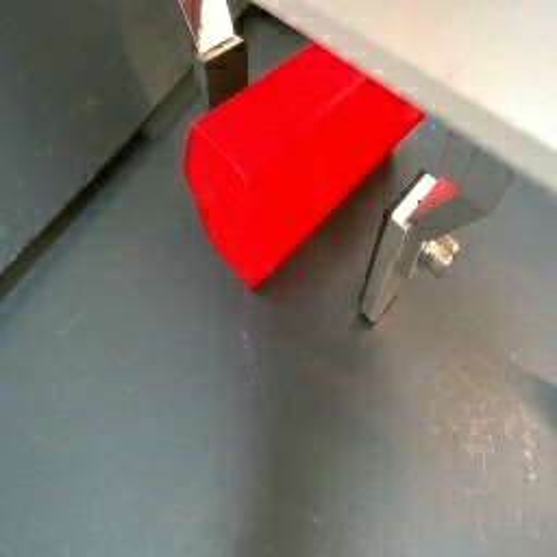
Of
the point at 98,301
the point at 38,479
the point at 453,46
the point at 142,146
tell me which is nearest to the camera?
the point at 453,46

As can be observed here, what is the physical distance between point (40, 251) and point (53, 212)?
14 millimetres

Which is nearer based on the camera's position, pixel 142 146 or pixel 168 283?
pixel 168 283

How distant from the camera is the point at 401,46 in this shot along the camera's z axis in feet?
0.224

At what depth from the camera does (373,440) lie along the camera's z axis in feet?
0.365

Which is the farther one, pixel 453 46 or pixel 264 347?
pixel 264 347

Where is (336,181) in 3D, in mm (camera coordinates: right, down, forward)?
(23, -27, 123)

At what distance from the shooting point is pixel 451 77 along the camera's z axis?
6.3 cm

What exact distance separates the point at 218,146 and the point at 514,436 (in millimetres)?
120

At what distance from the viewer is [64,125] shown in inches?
5.67

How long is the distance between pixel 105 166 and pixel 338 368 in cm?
13.1

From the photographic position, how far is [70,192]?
14.4cm

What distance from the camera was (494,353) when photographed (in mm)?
126

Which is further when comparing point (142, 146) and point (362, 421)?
point (142, 146)

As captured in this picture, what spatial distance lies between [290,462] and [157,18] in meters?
0.174

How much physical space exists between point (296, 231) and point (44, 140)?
0.109 meters

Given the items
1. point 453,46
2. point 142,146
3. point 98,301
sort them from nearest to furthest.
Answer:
point 453,46, point 98,301, point 142,146

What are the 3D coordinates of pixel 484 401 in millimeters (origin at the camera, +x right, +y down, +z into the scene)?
(74, 32, 118)

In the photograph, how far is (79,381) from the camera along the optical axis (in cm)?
11.8

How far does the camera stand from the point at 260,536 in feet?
0.324

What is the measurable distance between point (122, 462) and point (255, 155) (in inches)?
3.27

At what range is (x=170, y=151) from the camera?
0.563 feet

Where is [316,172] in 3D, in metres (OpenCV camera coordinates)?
(0.015, -0.028, 0.116)
